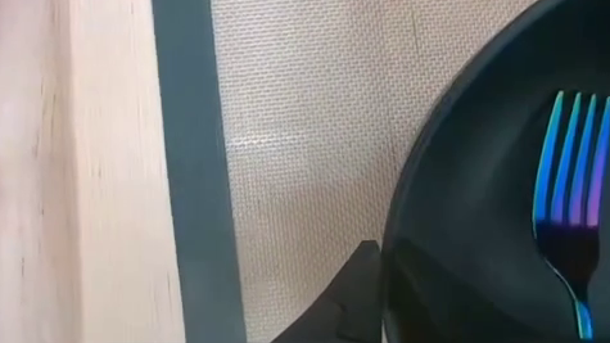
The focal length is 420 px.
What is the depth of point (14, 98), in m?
0.17
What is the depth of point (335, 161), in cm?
17.9
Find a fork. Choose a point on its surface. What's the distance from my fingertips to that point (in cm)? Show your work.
Where the fingertips would meet: at (386, 258), depth ≈ 10.9 cm
Fork: at (564, 216), depth ≈ 15.0 cm
Ahead = object depth − fingertip depth = 15.0 − 10.9 = 4.1 cm
Right of the fingertips ≈ 6.9 cm
Down from the fingertips ≈ -0.8 cm
Distance = √(ahead² + right² + down²) = √(4.1² + 6.9² + (-0.8)²) = 8.1 cm
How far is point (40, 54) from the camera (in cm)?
17.4
